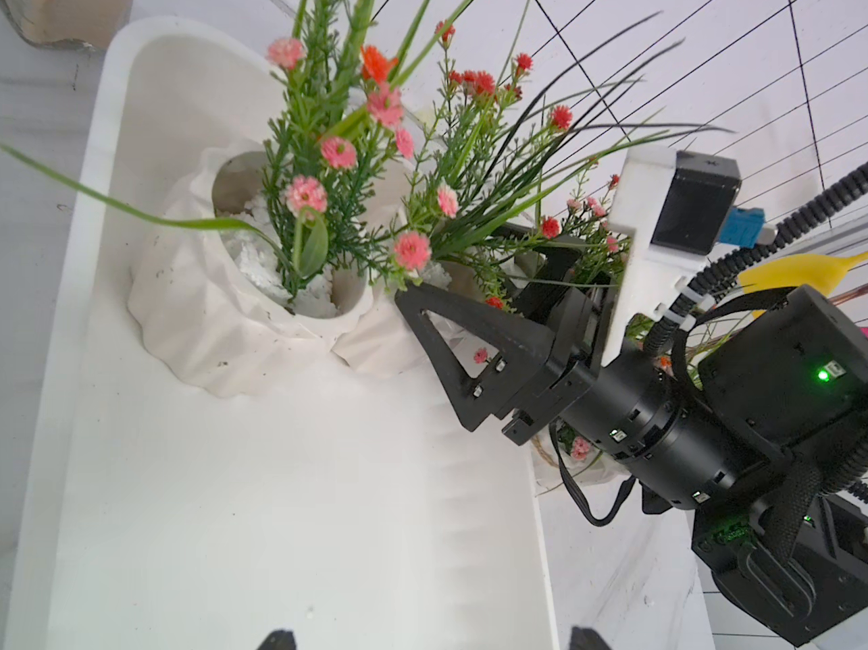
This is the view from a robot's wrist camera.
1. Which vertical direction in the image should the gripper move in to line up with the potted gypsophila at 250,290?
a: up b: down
a
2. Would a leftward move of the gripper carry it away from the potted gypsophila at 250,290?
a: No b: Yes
a
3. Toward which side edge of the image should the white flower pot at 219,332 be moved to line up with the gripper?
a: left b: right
b
